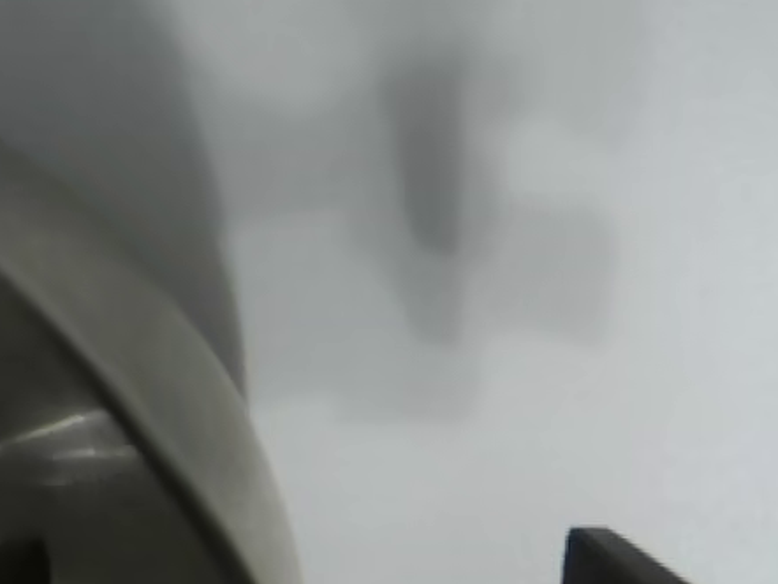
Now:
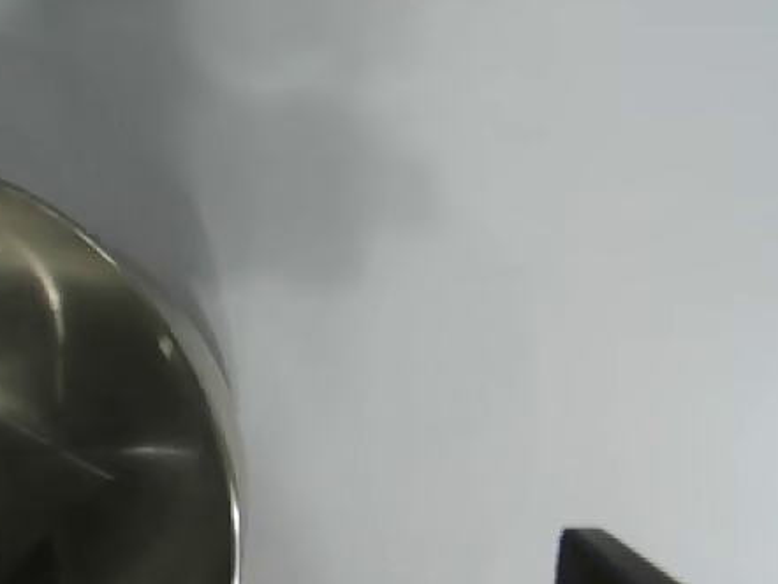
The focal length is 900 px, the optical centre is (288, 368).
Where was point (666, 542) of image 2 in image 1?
[583, 472]
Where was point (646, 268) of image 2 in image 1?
[490, 8]
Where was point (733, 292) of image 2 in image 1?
[650, 27]
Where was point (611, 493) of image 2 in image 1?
[486, 411]
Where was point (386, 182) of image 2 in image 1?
out of view
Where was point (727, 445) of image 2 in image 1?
[666, 304]
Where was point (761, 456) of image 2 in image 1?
[724, 312]
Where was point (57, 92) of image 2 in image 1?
out of view
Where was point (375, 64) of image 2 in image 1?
out of view
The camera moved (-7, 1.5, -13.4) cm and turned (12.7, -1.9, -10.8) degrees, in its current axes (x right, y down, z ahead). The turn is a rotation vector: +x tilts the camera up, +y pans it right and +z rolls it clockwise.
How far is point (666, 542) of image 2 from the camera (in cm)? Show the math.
Same point in image 1: (583, 472)
Lens distortion: small
Without the rotation = (583, 472) rotated by (-12.7, 1.9, 10.8) degrees = (589, 746)
Disparity in y = 746 - 542 = 204 px
Pixels from centre = 746 - 368 = 378 px
Depth = (focal length * move down - pixels from centre * move ahead) / disparity = (900 * 1.5 - 378 * (-13.4)) / 204 = (1350 - (-5065.2)) / 204 = 6415.2 / 204 = 31.4 cm
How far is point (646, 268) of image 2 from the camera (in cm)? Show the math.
Same point in image 1: (490, 8)
Lens distortion: small
Without the rotation = (490, 8) rotated by (-12.7, 1.9, 10.8) degrees = (552, 264)
Disparity in x = 552 - 646 = -94 px
Pixels from centre = 552 - 288 = 264 px
Depth = (focal length * move right - pixels from centre * move ahead) / disparity = (900 * (-7) - 264 * (-13.4)) / (-94) = (-6300 - (-3537.6)) / (-94) = -2762.4 / (-94) = 29.4 cm
